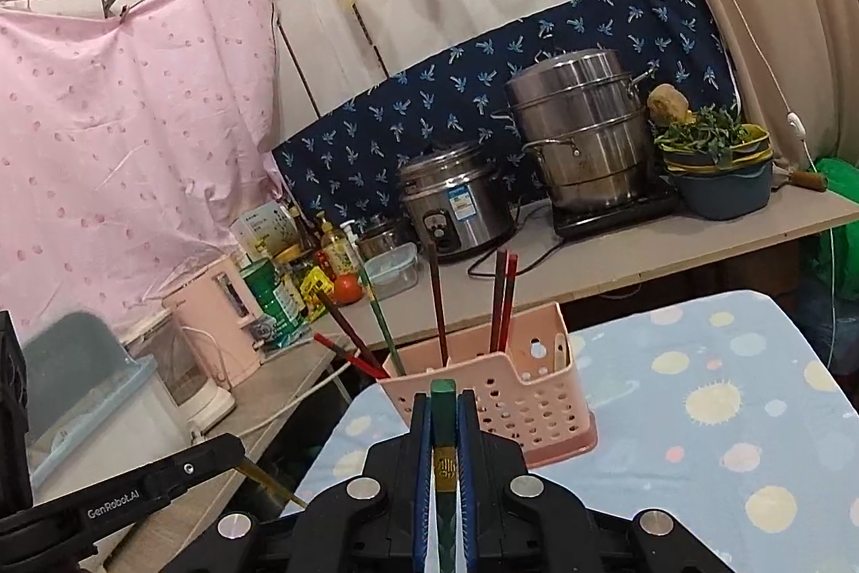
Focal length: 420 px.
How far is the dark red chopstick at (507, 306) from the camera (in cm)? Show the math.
Physical size ≈ 8.7 cm
Endpoints: (502, 351), (513, 253)
Size in the image = √((513 - 502)² + (351 - 253)²) = 99 px
Distance = focal length · physical size / size in the image = 420 · 8.7 / 99 = 36.9 cm
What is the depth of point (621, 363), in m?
0.489
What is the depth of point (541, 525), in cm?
6.6
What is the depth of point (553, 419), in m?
0.382
